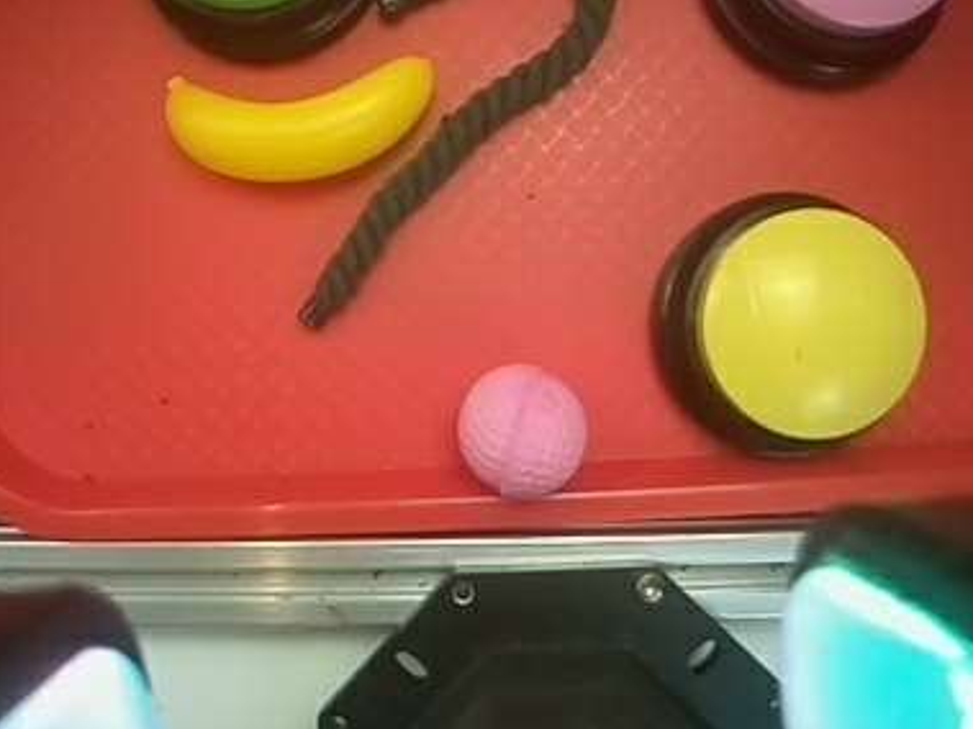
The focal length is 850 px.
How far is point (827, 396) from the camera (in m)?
0.255
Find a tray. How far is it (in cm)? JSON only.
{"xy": [37, 401], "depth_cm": 28.7}
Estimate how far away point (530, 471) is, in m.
0.259
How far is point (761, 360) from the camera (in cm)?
25.5
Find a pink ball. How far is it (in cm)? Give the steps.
Position in the image: (525, 429)
Edges: (522, 365), (522, 499)
Size in the image = 499 - 365 = 134 px
Actual size ≈ 4.1 cm
Distance = focal length * actual size / size in the image = 850 * 4.1 / 134 = 26.0 cm
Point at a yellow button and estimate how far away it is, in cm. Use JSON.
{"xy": [809, 319], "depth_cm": 25.3}
